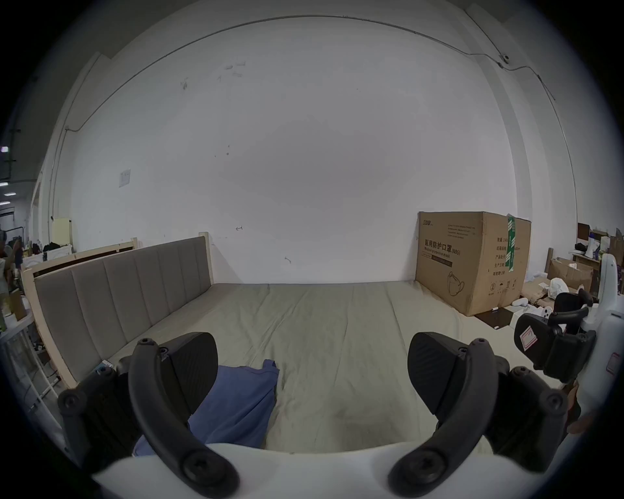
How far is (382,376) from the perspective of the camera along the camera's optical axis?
1.376ft

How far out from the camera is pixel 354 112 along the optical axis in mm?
1041

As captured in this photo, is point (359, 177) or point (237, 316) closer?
point (237, 316)

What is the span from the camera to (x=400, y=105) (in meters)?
1.002

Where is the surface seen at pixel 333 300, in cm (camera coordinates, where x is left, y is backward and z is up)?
(-11.5, -96.5, -26.6)

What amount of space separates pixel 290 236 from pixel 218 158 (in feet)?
2.559

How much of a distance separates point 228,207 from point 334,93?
3.717 ft

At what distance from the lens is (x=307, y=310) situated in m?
0.849

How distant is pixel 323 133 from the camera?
1.081m

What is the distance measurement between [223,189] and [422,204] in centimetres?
141.3

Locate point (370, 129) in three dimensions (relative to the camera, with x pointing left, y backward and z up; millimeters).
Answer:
(-401, -1061, 837)

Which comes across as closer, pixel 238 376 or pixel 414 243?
pixel 238 376

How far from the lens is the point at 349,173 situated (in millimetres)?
1128

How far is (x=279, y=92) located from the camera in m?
1.023

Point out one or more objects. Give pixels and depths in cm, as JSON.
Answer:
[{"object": "shirt", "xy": [237, 402], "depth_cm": 32.9}]

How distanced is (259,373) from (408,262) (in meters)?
1.184

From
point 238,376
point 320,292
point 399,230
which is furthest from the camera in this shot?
point 399,230

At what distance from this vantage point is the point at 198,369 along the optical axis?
0.206ft
